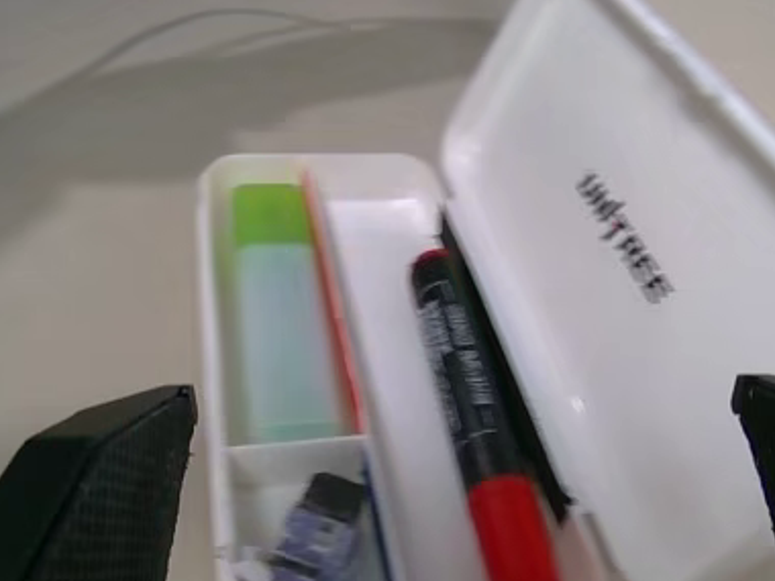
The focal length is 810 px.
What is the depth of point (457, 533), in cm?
20.5
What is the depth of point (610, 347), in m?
0.207
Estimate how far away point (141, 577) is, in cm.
8.2
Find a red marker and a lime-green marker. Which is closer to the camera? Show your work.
Red marker: pixel (482, 433), depth ≈ 20.5 cm
Lime-green marker: pixel (276, 312), depth ≈ 23.6 cm
Compare the depths: 20.5 < 23.6
Answer: red marker
